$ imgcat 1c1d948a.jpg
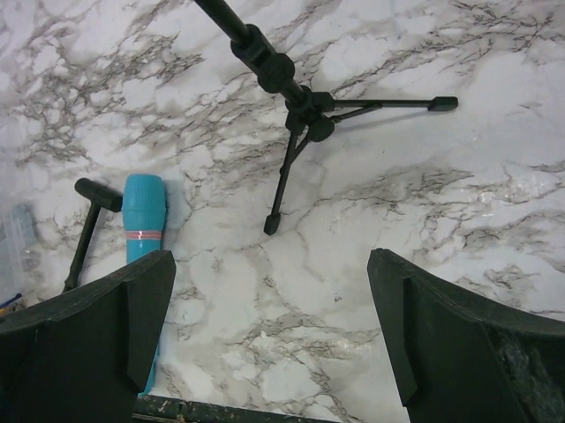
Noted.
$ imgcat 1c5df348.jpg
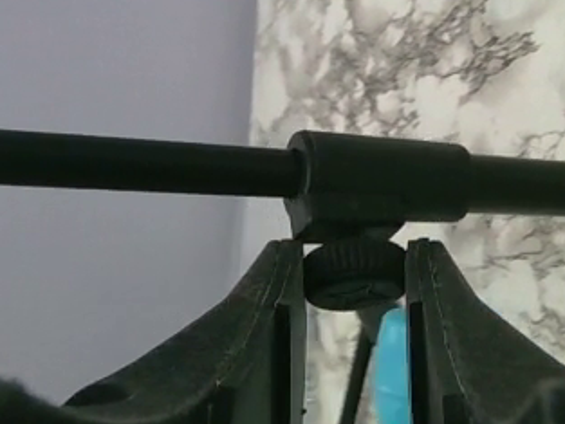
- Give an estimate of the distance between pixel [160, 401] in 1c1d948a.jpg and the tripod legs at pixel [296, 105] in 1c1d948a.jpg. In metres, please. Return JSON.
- {"estimate_m": 0.341}
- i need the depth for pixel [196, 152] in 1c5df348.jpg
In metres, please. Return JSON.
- {"estimate_m": 0.142}
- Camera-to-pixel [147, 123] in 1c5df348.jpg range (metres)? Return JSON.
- {"estimate_m": 0.857}
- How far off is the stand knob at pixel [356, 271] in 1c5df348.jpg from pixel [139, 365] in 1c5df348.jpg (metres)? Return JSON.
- {"estimate_m": 0.058}
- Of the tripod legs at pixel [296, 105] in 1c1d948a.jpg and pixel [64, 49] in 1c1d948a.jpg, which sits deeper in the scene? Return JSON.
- {"estimate": "pixel [64, 49] in 1c1d948a.jpg"}
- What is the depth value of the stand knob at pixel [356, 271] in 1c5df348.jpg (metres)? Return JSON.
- {"estimate_m": 0.138}
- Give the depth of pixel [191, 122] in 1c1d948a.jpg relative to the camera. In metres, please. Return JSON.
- {"estimate_m": 0.394}
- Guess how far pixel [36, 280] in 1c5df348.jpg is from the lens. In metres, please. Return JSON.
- {"estimate_m": 0.829}
